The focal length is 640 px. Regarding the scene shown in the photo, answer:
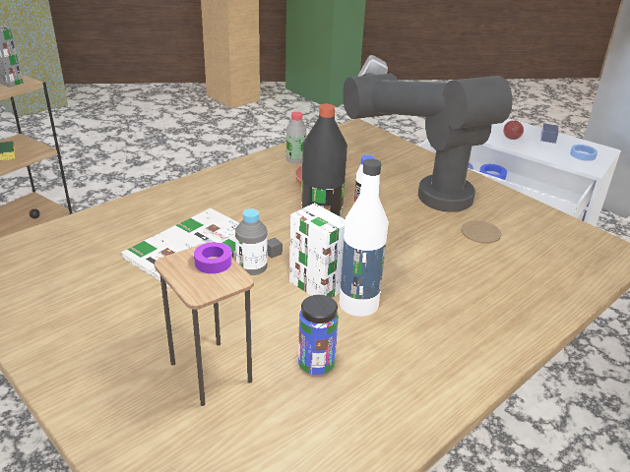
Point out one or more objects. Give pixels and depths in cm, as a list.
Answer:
- coaster (480, 231): 144.0 cm
- box (316, 251): 116.6 cm
- bottle (295, 138): 165.2 cm

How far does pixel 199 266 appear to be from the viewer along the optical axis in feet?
3.081

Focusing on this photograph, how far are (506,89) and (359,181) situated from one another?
14.72 inches

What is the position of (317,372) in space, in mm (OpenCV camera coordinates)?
(4, 224, 1048)

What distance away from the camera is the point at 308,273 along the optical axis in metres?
1.210

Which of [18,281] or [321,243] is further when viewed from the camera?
[18,281]

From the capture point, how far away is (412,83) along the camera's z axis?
147.9 centimetres

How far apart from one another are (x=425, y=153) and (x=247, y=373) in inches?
38.10

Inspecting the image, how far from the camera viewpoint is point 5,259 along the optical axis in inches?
51.14

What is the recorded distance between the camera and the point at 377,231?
3.568 feet

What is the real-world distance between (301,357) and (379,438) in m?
0.183

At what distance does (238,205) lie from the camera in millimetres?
1506

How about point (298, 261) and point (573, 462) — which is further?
point (573, 462)

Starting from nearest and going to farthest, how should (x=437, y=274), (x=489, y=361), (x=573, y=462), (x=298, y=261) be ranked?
(x=489, y=361) < (x=298, y=261) < (x=437, y=274) < (x=573, y=462)

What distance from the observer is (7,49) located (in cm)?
226.7

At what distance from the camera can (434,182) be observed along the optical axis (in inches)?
60.16

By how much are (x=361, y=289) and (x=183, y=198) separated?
1.879 feet

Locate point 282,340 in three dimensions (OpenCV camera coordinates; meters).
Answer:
(-0.058, 0.185, 1.126)
